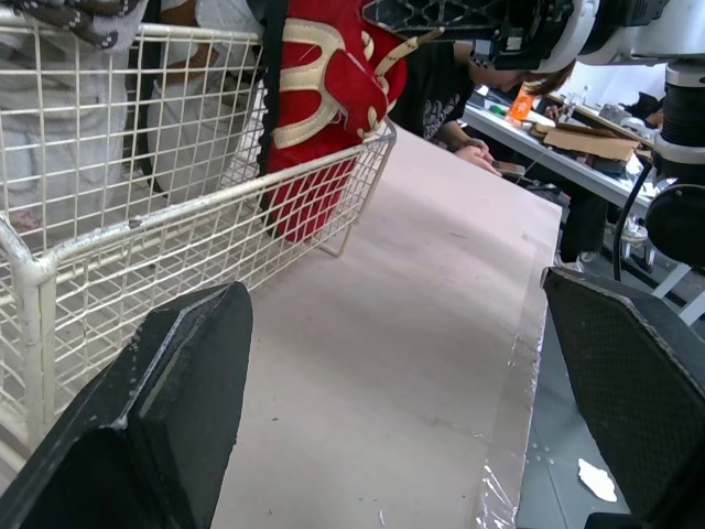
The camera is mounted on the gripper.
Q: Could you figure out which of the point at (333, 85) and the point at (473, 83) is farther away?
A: point at (473, 83)
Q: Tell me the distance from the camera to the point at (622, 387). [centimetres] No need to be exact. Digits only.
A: 7
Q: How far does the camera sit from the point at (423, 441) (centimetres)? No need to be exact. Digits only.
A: 22
